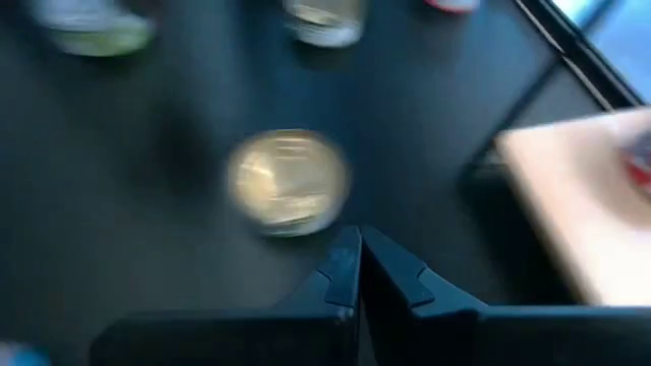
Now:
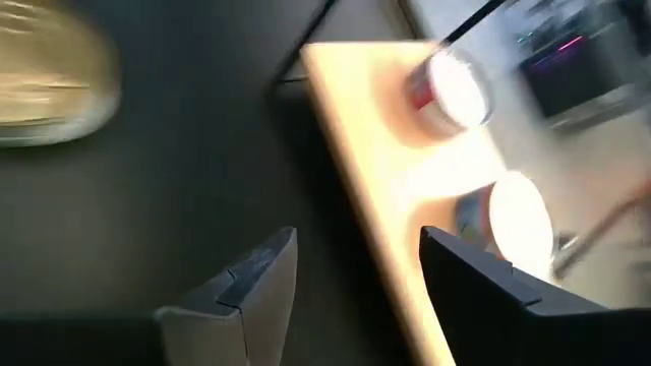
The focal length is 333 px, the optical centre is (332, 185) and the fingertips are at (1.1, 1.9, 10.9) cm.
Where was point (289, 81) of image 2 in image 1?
[482, 167]
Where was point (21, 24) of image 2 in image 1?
[291, 153]
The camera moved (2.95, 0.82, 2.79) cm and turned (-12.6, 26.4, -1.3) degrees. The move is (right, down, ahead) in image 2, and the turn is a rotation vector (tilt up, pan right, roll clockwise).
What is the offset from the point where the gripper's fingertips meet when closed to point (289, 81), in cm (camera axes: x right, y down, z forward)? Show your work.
In image 1: (482, 167)
Lens distortion: small
Corrected for the turn = (482, 167) rotated by (12.6, -26.4, 1.3) degrees = (322, 97)
Shift in x = 322 - 289 = 33 px
Pixels from centre = 322 - 332 = -10 px
Depth = (focal length · move right - pixels from centre · move ahead) / shift = (333 · 2.95 - (-10) · 2.79) / 33 = (982.35 - (-27.9)) / 33 = 1010.25 / 33 = 30.6 cm
Right of the camera = (x - centre x) · depth / focal length = (289 - 332) · 30.6 / 333 = -4.0 cm
Down from the camera = (y - centre y) · depth / focal length = (81 - 185) · 30.6 / 333 = -9.6 cm
From the fingertips = (right, down, depth) - fingertips = (-4.0, -9.6, 30.6) - (1.1, 1.9, 10.9) = (-5.1, -11.5, 19.7) cm
Is that point where the fingertips would close? no
